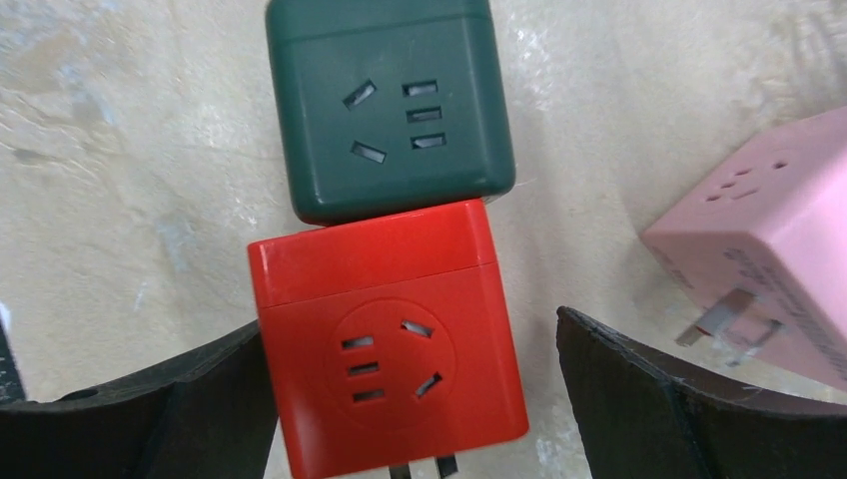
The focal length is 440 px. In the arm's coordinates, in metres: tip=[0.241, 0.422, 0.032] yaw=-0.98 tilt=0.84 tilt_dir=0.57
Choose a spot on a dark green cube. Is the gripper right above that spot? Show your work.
Dark green cube: at (390, 105)
Going straight down, the gripper lands at: (425, 322)
Error right in the picture ≈ -0.008 m
Error up in the picture ≈ 0.057 m
Picture right, in the arm's axes = (cos(yaw), sin(yaw)) = (cos(-0.98), sin(-0.98)) = (0.557, -0.830)
Picture up, in the arm's axes = (-sin(yaw), cos(yaw)) = (0.830, 0.557)
Move = error right · picture right + error up · picture up = -0.008 · (0.557, -0.830) + 0.057 · (0.830, 0.557) = (0.043, 0.038) m
New position = tip + move = (0.241, 0.422) + (0.043, 0.038) = (0.284, 0.460) m
Length of the move = √(0.043² + 0.038²) = 0.057 m
Lined up (within 0.02 m)? 0.057 ≥ 0.02, so no
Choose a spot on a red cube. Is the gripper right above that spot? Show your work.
Red cube: at (385, 269)
Going straight down, the gripper lands at: (425, 322)
Error right in the picture ≈ -0.010 m
Error up in the picture ≈ 0.020 m
Picture right, in the arm's axes = (cos(yaw), sin(yaw)) = (cos(-0.98), sin(-0.98)) = (0.557, -0.830)
Picture up, in the arm's axes = (-sin(yaw), cos(yaw)) = (0.830, 0.557)
Move = error right · picture right + error up · picture up = -0.010 · (0.557, -0.830) + 0.020 · (0.830, 0.557) = (0.011, 0.019) m
New position = tip + move = (0.241, 0.422) + (0.011, 0.019) = (0.252, 0.441) m
Length of the move = √(0.011² + 0.019²) = 0.022 m
Lined up (within 0.02 m)? 0.022 ≥ 0.02, so no
